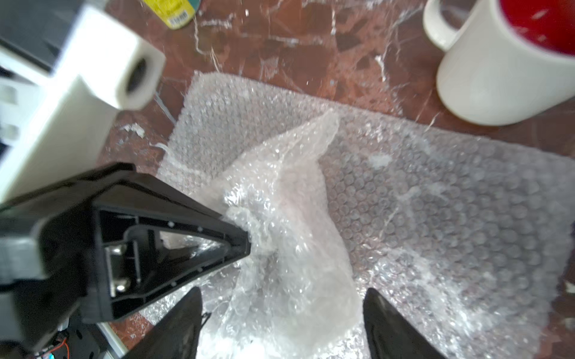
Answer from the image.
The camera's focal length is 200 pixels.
Which direction, left or right, in the camera's frame, would you tell someone to slide the gripper so it sits level with the mug near <502, 79> side to side? Format: JSON
=> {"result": "right"}
If the camera pans steadily, which direction, left or right, makes the mug near <502, 79> drop out of view soonest? Format: JSON
=> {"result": "left"}
